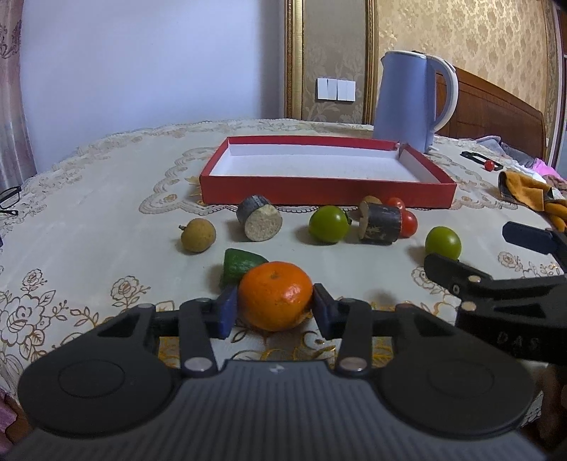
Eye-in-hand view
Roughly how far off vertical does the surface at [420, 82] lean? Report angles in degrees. ~5 deg.
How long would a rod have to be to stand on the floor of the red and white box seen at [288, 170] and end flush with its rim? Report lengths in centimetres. ~3 centimeters.
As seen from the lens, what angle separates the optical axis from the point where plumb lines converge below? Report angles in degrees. ~57 deg.
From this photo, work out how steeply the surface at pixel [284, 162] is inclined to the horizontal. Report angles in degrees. ~1 deg.
